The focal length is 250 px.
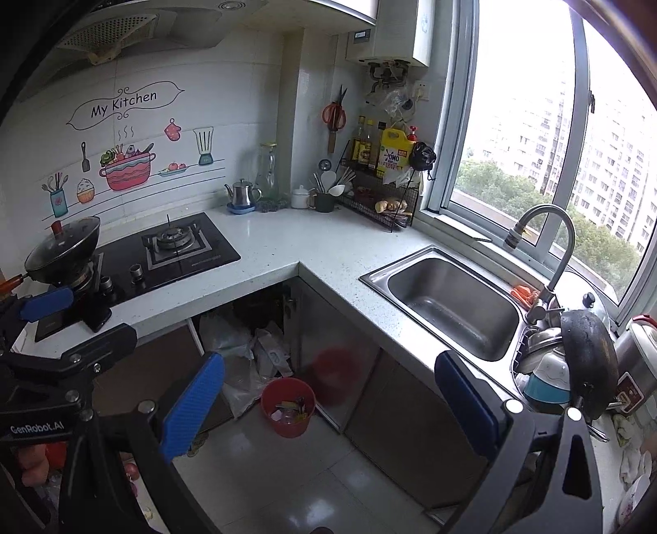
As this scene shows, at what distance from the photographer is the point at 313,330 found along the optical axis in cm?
66.3

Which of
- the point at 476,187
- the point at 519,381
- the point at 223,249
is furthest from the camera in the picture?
the point at 476,187

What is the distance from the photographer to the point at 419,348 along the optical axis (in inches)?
16.90

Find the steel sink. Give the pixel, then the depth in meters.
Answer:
(452, 304), 0.719 meters

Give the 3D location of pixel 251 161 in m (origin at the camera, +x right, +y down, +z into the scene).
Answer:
(-0.279, -0.420, 0.795)

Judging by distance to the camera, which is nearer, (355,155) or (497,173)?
(497,173)

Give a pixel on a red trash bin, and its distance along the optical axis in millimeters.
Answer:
(288,407), 903 millimeters

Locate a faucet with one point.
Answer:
[570,245]

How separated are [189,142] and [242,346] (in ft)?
2.21

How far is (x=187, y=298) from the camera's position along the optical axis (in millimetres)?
409

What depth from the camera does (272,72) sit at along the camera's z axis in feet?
2.06

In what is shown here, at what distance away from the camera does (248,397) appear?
0.84 meters

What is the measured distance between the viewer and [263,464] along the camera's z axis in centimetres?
77.0

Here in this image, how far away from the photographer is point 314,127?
74.8 cm

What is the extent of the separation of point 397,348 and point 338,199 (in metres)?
0.64

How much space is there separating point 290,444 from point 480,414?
105.0 cm

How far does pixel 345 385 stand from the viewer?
0.65 m

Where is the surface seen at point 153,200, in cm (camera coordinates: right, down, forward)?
(-55.0, -24.3, 61.2)

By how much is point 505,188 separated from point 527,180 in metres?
0.09

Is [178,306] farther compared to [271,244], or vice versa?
[271,244]
